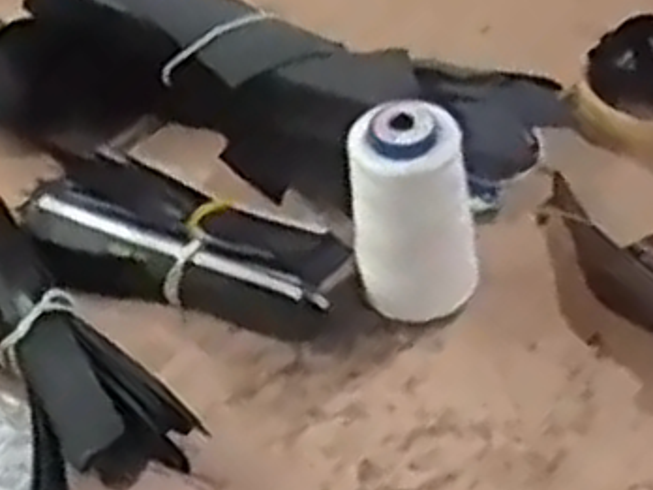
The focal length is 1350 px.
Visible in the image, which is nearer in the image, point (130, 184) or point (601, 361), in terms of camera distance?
point (601, 361)

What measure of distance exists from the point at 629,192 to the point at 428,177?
14.7 centimetres

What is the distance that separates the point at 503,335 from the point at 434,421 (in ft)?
0.189

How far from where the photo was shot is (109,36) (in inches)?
28.19

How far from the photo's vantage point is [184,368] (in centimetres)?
63.1

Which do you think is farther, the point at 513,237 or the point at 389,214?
the point at 513,237

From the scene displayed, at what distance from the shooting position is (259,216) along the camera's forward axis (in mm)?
684

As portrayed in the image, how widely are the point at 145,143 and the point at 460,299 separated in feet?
0.696

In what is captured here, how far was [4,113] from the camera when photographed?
2.419ft

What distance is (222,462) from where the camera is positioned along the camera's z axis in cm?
58.6

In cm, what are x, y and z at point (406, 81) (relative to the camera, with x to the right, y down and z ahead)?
(4.1, -8.3, 69.1)

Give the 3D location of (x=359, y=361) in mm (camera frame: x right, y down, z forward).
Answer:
(15, 54, 619)

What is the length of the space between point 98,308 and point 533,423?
0.219 metres

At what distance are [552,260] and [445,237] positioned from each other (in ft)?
0.218

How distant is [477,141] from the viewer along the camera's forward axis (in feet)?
2.245

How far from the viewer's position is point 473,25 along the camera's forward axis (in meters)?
0.785

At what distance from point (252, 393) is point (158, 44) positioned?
211mm

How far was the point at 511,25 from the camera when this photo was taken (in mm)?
766

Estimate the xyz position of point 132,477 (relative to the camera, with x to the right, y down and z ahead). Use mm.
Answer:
(-80, 96, 559)

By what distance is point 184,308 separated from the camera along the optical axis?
0.658m

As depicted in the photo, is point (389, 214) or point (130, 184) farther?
point (130, 184)
